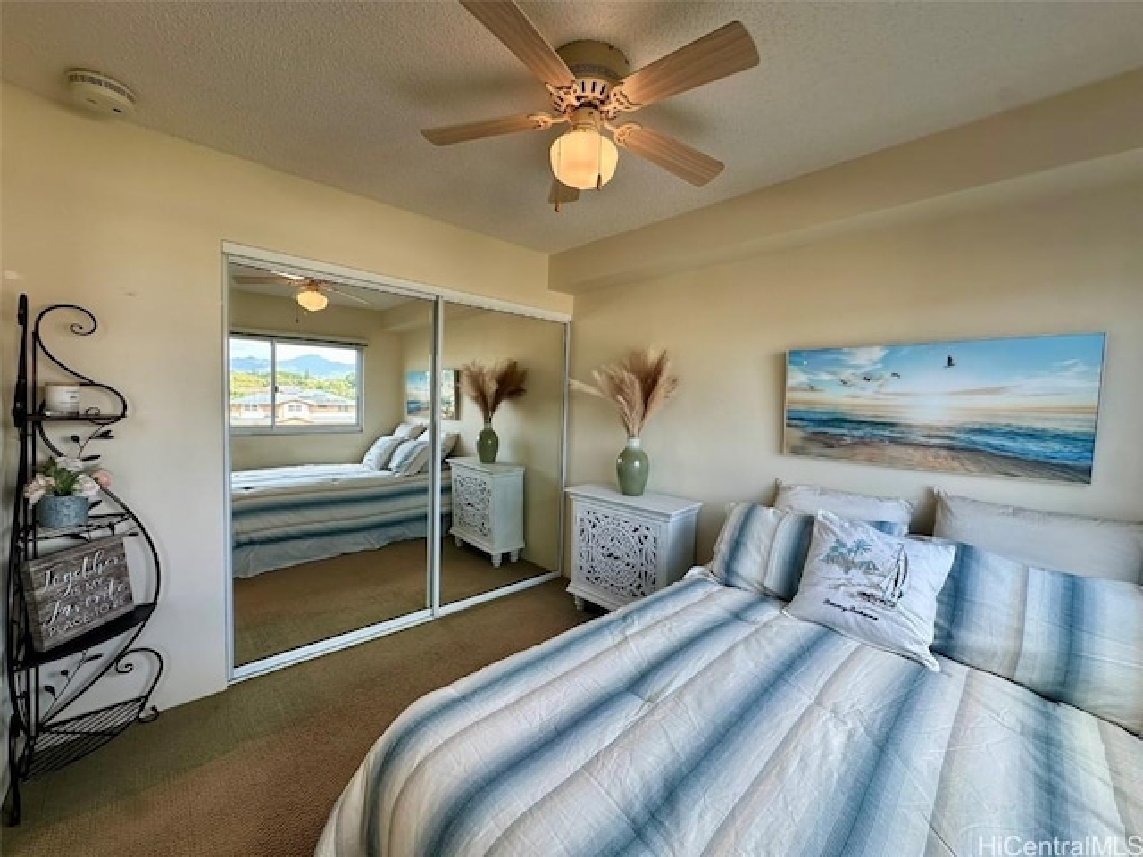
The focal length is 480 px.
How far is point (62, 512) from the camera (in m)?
1.652
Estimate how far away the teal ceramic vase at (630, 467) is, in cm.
303.1
